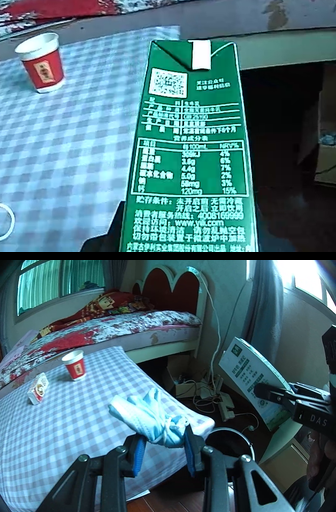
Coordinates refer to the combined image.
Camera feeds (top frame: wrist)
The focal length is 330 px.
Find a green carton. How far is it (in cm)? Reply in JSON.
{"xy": [190, 214], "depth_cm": 9.0}
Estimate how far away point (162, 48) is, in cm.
13.6
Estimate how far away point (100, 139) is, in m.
0.375
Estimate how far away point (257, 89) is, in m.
1.203
